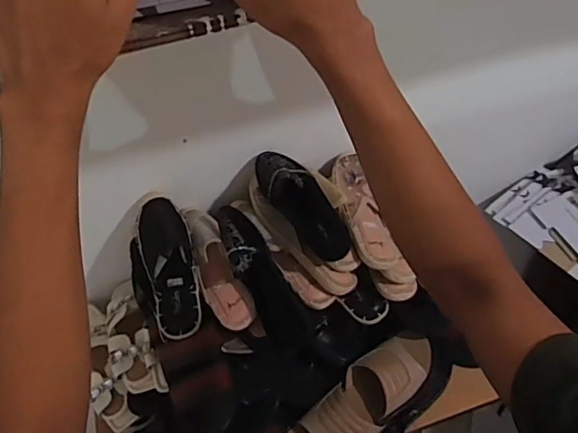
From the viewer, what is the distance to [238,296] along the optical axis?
32.94 inches

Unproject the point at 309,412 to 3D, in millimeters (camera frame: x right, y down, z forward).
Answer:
(35, 333, 881)

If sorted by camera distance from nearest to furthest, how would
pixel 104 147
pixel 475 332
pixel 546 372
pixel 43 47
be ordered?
pixel 43 47 → pixel 546 372 → pixel 475 332 → pixel 104 147

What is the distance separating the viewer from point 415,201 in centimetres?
41.5

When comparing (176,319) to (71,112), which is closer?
(71,112)

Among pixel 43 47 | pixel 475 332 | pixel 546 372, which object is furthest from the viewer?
pixel 475 332

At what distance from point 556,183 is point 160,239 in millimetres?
895

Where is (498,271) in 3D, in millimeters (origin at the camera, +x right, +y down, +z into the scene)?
(171, 45, 423)

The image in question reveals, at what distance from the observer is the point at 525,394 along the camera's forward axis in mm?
366

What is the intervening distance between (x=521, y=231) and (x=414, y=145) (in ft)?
2.74

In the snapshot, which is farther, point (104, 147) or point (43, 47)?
point (104, 147)

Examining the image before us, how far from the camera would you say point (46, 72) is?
1.054ft

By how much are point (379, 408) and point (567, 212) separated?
60.8cm

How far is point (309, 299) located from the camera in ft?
2.72

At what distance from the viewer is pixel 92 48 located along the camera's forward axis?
0.33 m

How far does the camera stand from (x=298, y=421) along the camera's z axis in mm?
885

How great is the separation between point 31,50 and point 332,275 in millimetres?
593

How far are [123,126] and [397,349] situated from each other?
0.58 meters

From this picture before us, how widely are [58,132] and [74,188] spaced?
0.132ft

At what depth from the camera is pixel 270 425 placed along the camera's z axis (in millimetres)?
895

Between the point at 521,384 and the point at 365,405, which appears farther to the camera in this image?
the point at 365,405

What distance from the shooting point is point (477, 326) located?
411 mm

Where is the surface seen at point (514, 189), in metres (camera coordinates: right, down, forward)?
(0.534, -0.063, 1.230)
